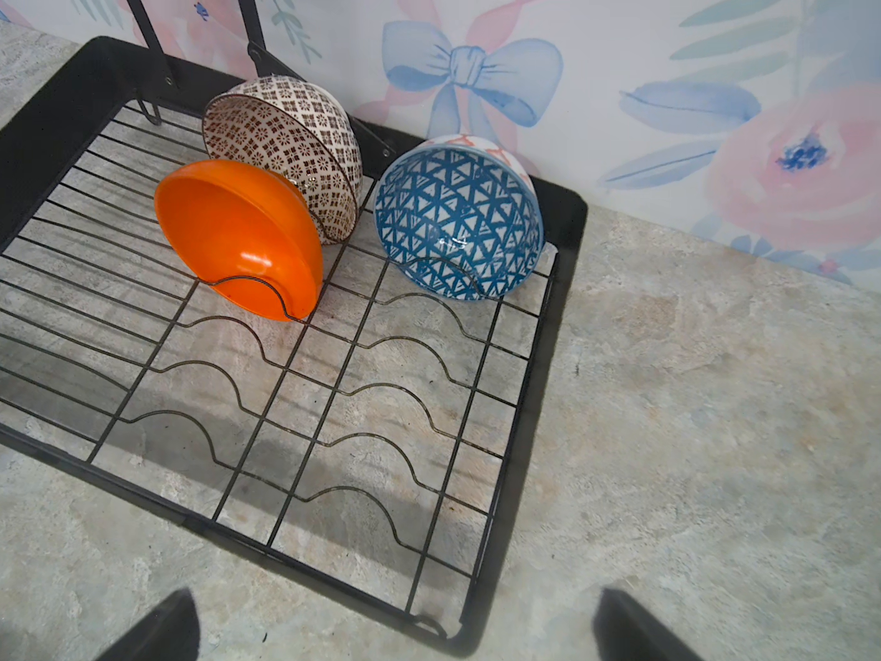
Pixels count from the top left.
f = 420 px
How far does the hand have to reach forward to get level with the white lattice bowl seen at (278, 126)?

About 22.4 centimetres.

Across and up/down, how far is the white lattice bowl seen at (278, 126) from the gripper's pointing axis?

Shift 6.8 centimetres to the left and 9.9 centimetres up.

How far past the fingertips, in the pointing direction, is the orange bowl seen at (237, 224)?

23.8 centimetres in the pointing direction.

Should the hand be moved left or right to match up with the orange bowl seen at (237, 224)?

Left, no doubt.

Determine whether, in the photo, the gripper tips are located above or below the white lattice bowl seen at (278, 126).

The gripper tips appear below the white lattice bowl seen at (278, 126) in the photo.

